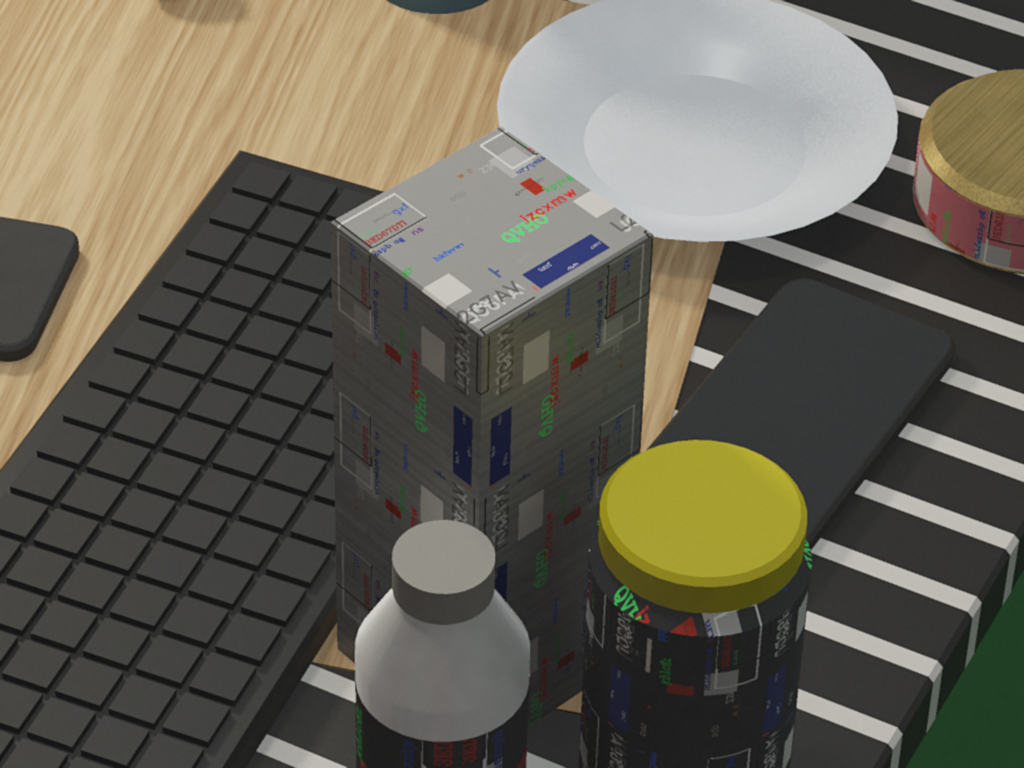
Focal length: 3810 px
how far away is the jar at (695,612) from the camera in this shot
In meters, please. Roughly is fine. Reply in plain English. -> The jar at (695,612) lies at roughly 1.1 metres from the camera.
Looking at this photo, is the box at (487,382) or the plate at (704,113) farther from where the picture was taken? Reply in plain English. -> Between the plate at (704,113) and the box at (487,382), the one that lies farther from the camera is the plate.
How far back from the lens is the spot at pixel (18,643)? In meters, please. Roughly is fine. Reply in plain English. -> The depth of the spot at pixel (18,643) is 1.2 metres.
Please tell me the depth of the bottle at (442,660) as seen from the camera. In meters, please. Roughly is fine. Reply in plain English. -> From the look of it, the bottle at (442,660) is 1.1 metres from the camera.
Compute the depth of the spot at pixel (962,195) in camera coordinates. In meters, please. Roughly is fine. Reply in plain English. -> The depth at the spot at pixel (962,195) is 1.4 metres.
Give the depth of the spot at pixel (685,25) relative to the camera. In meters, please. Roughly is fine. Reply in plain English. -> From the lens, the spot at pixel (685,25) is about 1.5 metres away.
